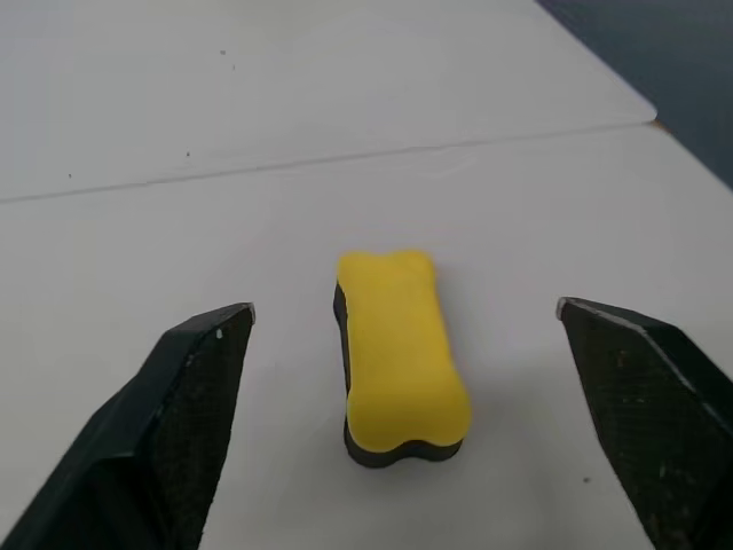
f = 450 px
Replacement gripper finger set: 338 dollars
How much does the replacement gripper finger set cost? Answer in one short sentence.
The replacement gripper finger set costs 338 dollars.
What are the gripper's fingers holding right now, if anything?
Nothing; the fingers are open.
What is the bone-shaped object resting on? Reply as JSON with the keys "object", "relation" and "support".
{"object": "bone-shaped object", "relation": "on", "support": "white surface"}
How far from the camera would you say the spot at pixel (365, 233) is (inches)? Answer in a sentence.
From the viewpoint of this photo, the spot at pixel (365, 233) is 7.9 inches away.
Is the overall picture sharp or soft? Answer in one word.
Soft
